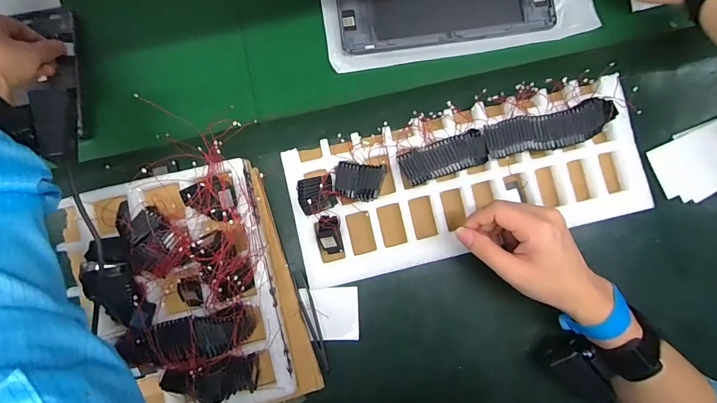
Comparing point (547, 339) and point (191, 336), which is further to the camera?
point (547, 339)

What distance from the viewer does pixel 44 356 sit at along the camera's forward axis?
23.4 centimetres

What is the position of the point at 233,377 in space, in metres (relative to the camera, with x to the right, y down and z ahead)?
(-0.122, 0.172, 0.356)

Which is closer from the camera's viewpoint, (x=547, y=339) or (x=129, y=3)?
(x=547, y=339)

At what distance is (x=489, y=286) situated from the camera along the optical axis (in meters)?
0.403

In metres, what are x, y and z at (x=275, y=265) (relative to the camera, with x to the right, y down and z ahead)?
(-0.091, 0.072, 0.405)

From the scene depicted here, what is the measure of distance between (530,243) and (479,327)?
0.455ft

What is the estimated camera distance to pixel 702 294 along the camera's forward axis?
0.390 metres

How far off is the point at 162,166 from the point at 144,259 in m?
0.110

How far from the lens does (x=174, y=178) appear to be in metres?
0.388

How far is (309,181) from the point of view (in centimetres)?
38.0

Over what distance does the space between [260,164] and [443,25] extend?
0.272 m

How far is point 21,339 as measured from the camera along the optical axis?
235 mm

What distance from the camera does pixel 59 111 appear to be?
345 mm

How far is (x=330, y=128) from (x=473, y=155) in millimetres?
161

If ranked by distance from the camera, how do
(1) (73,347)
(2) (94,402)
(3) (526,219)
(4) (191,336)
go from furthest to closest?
(4) (191,336), (3) (526,219), (1) (73,347), (2) (94,402)

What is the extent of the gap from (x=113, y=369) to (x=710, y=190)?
0.614 metres

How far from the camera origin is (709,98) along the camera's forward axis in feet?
1.340

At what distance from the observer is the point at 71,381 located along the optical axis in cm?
21.7

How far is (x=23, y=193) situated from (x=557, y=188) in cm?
49.9

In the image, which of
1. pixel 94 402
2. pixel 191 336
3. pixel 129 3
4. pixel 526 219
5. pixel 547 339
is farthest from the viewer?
pixel 129 3

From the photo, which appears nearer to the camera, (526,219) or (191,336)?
(526,219)

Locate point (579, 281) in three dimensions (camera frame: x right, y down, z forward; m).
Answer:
(0.198, 0.071, 0.327)
